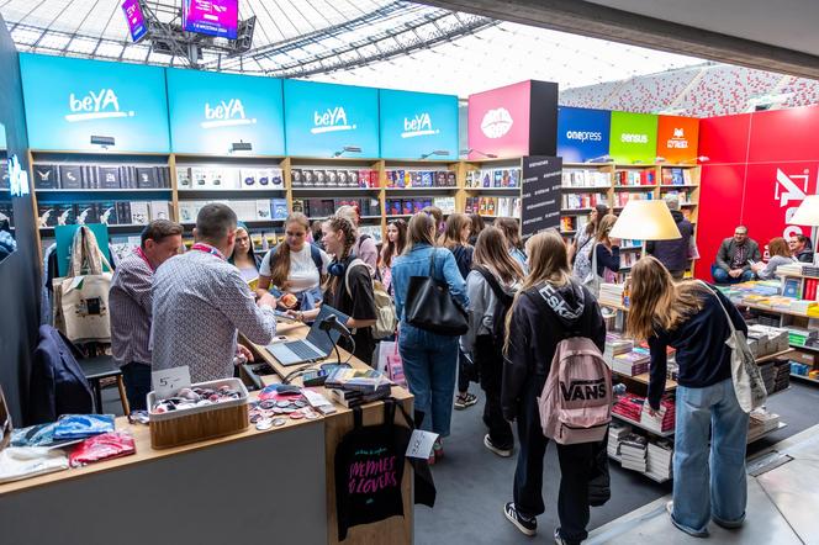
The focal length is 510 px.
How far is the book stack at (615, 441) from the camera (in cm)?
348.2
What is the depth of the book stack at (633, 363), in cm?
357.0
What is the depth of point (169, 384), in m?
1.725
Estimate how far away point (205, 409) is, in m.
1.642
